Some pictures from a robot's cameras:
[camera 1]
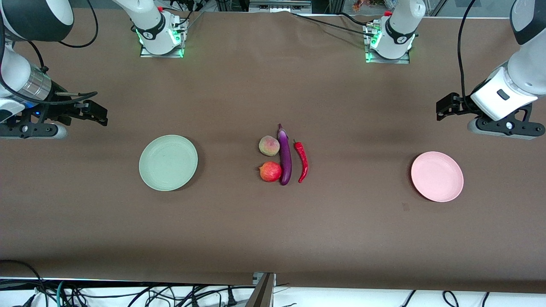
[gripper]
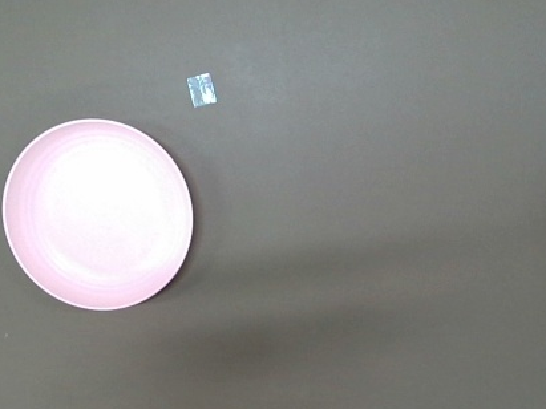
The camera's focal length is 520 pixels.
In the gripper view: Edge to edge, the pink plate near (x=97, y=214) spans 19.5 cm.
